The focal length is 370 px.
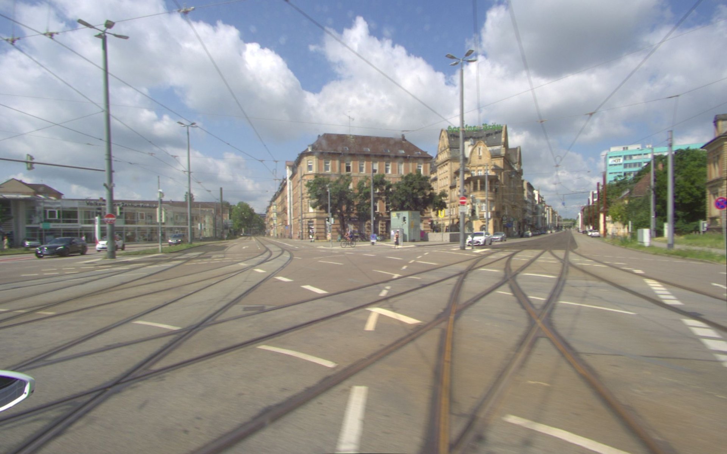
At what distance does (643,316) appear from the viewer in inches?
248

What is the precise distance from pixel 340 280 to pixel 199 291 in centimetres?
397

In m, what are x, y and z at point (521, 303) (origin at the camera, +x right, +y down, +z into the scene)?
(3.18, 1.36, 7.52)

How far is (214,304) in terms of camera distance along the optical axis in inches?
306

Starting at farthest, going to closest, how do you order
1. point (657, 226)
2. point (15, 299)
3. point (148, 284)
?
1. point (657, 226)
2. point (148, 284)
3. point (15, 299)

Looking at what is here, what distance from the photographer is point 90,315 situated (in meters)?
6.83

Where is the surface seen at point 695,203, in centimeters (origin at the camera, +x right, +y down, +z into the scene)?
(4637, -409, 5199)

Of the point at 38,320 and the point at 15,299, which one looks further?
the point at 15,299

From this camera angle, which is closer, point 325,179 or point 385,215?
point 325,179

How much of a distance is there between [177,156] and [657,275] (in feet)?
73.1

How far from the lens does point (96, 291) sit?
32.0 ft

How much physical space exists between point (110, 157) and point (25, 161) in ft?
14.2

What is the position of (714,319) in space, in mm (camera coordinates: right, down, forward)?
(5699, 1347, 6049)

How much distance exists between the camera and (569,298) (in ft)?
26.3

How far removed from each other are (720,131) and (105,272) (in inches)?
2296

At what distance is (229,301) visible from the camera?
8109 mm

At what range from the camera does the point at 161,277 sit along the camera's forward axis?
12.8 m

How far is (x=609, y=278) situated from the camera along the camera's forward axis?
37.3 ft

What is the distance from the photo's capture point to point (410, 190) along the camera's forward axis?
60.9 m

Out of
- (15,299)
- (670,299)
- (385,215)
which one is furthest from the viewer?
(385,215)

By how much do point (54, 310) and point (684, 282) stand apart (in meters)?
15.3

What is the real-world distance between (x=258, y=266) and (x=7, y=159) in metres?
17.7

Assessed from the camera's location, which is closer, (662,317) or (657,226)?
(662,317)
